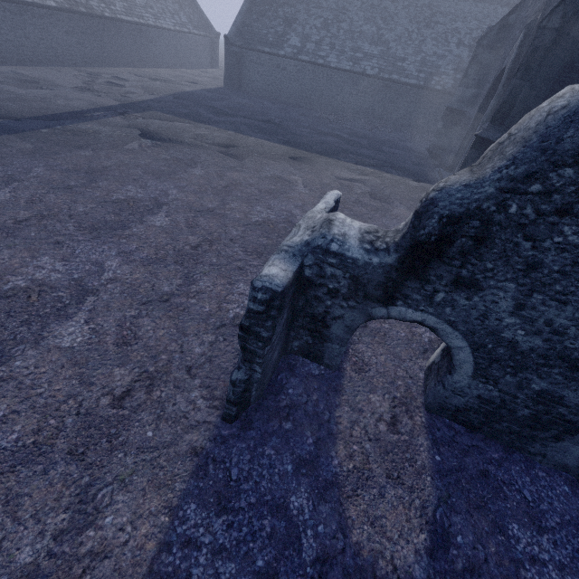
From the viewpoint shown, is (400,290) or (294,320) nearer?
(400,290)

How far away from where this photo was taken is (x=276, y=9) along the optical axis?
22.2 metres

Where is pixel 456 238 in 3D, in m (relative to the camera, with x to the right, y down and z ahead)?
(1.49, -0.46, 2.59)

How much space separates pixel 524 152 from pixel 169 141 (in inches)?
455

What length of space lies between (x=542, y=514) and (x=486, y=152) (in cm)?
390

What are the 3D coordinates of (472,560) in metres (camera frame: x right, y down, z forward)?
(1.75, 2.59, 2.77)

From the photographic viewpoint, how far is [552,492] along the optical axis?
338 cm

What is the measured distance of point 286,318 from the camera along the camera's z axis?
3.45m

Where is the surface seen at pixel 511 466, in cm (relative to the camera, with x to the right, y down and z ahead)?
(271, 216, 353)

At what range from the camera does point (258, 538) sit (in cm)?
263

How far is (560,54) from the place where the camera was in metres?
7.52

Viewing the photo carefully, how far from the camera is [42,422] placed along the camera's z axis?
305cm

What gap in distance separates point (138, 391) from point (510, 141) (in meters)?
4.55

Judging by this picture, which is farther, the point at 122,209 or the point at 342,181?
the point at 342,181

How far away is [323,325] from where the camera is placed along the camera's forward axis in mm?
3809

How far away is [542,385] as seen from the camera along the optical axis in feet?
10.1

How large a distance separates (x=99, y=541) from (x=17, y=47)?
84.4 ft

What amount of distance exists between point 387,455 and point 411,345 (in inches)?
77.5

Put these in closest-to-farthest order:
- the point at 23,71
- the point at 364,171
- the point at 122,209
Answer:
the point at 122,209 < the point at 364,171 < the point at 23,71

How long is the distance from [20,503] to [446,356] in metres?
4.75

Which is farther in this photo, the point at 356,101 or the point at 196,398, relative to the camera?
the point at 356,101

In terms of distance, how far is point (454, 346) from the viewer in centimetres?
323

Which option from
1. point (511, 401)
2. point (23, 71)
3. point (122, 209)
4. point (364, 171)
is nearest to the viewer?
point (511, 401)
